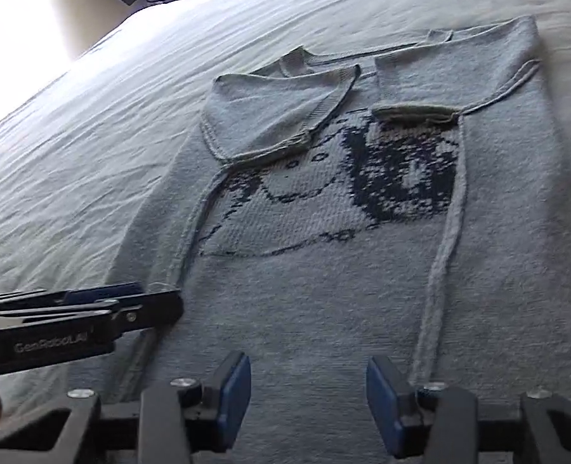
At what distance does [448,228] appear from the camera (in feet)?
0.73

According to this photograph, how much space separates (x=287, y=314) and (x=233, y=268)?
0.06 meters

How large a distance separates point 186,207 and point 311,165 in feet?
0.30

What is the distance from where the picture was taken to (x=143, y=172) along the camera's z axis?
445mm

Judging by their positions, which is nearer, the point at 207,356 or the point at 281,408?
the point at 281,408

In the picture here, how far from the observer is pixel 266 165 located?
13.82 inches

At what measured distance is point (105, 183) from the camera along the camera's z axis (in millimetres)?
465

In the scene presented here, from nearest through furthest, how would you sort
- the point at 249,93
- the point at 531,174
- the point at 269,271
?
the point at 531,174 < the point at 269,271 < the point at 249,93

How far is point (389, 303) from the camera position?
0.21 m

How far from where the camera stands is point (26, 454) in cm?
6.1

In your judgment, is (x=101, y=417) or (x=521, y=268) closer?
(x=101, y=417)

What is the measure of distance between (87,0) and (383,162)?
2436 mm

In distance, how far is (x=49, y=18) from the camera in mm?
1928

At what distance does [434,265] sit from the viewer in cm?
20.8

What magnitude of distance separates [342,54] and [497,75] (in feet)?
0.69

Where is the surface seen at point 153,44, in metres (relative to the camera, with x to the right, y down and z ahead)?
(-0.326, -0.461, 1.065)

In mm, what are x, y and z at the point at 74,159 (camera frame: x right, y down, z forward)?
(-282, -98, 582)

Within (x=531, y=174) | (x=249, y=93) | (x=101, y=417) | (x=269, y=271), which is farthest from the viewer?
(x=249, y=93)

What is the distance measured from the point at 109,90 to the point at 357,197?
698mm

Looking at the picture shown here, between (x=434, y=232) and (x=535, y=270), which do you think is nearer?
(x=535, y=270)

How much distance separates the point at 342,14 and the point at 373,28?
0.14 m

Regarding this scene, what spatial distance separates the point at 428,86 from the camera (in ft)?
1.18

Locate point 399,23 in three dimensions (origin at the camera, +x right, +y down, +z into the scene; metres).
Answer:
(0.138, -0.261, 0.535)
